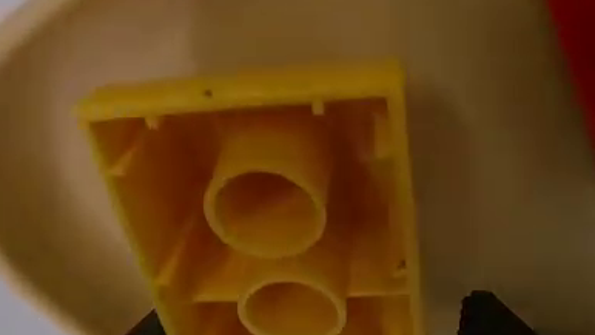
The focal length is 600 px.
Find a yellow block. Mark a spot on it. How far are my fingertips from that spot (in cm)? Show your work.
Where the fingertips would meet: pixel (327, 329), depth ~ 9.5 cm
Yellow block: pixel (327, 275), depth ~ 6.8 cm
Ahead = object depth - fingertip depth = 6.8 - 9.5 = -2.7 cm
Right of the fingertips ~ 0.0 cm
Down from the fingertips ~ -1.6 cm
Total distance = sqrt(ahead**2 + right**2 + down**2) = sqrt((-2.7)**2 + 0.0**2 + (-1.6)**2) = 3.1 cm
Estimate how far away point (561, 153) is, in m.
0.08
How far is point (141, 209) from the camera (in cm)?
6.6
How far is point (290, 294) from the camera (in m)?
0.07
